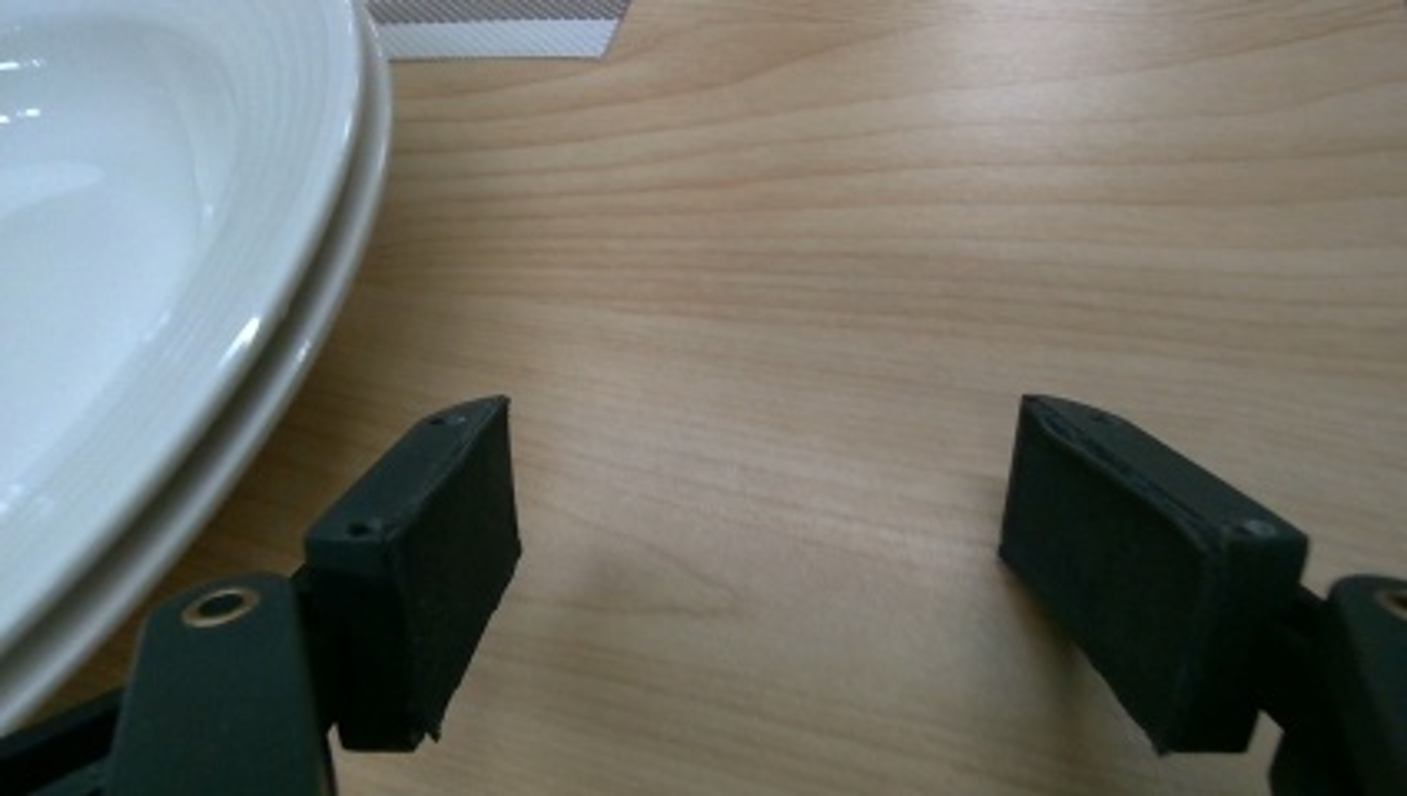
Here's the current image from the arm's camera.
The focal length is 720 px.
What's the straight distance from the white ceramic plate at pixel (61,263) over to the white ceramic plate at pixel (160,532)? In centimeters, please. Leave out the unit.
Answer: 10.8
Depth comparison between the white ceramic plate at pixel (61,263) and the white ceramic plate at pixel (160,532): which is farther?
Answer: white ceramic plate at pixel (61,263)
